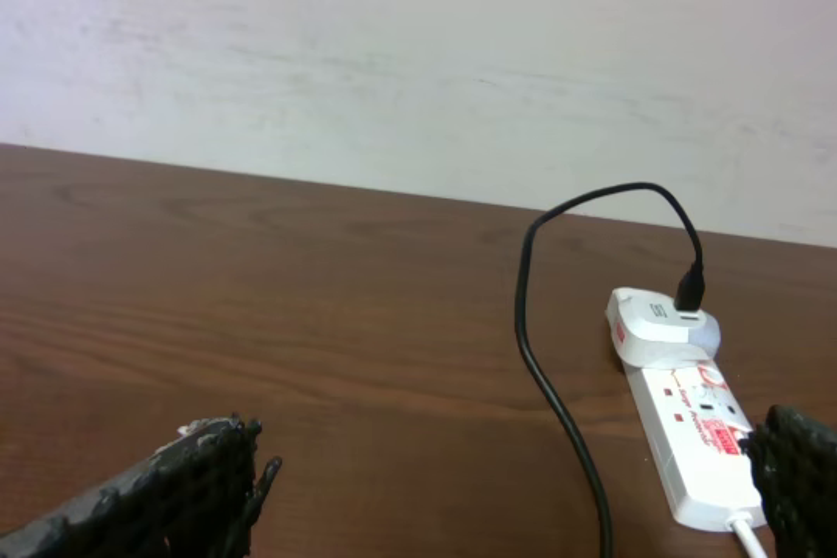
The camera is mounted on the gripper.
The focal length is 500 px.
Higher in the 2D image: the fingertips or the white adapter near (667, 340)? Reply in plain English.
The white adapter near (667, 340) is higher in the 2D image.
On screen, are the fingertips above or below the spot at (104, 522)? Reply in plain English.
In the picture, the fingertips are above the spot at (104, 522).
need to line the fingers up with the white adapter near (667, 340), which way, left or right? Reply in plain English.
In the photo, the white adapter near (667, 340) is found to the right of the gripper.
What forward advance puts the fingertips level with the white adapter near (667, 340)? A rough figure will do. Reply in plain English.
Looking down the gripper's axis, the fingertips are behind the white adapter near (667, 340) by 0.22 meters.
